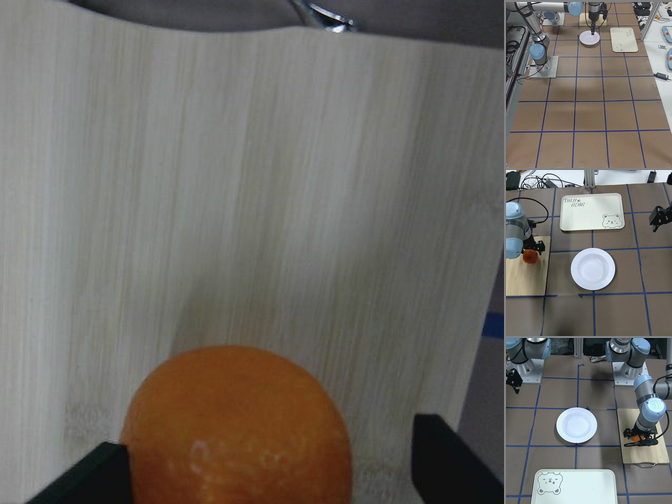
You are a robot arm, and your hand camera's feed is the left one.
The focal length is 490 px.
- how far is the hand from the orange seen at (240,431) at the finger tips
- approximately 45 mm
